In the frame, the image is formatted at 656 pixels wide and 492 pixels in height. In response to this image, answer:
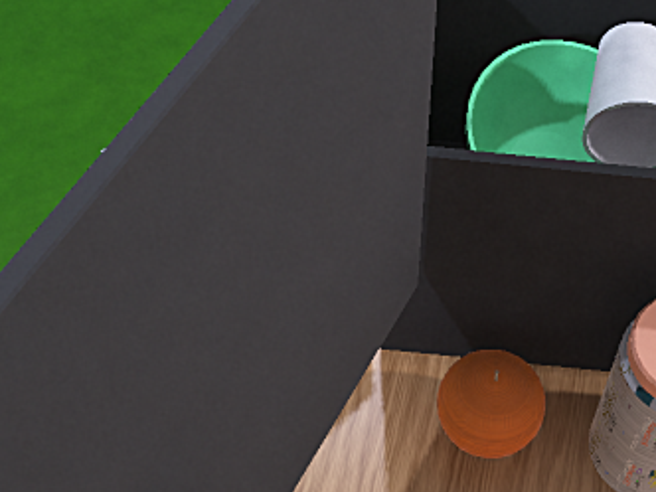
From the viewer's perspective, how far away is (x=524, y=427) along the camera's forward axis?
0.750 metres

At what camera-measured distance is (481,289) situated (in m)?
0.761

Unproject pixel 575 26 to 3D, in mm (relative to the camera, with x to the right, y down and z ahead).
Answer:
(173, -153, 823)

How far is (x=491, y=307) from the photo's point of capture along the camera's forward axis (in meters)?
0.777

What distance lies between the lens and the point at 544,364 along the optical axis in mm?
830

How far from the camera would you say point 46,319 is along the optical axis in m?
0.337

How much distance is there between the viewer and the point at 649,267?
0.716 m

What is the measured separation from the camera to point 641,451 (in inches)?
28.06

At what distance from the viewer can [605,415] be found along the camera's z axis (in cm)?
73.4

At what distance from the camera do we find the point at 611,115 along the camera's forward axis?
2.520ft
